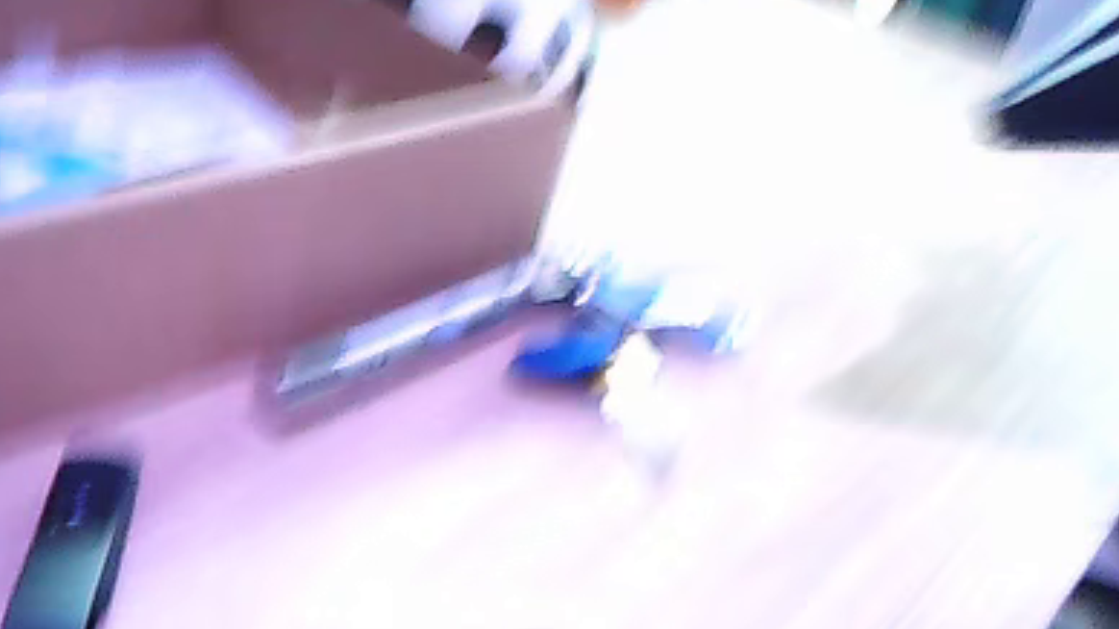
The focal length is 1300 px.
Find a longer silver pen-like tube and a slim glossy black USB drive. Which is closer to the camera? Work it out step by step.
Longer silver pen-like tube: pixel (410, 330), depth ~ 37.5 cm
Slim glossy black USB drive: pixel (70, 558), depth ~ 28.3 cm
Comparison: 28.3 < 37.5
Closer: slim glossy black USB drive
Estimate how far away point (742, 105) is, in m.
0.602
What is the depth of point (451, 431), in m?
0.363
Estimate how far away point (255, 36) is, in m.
0.530
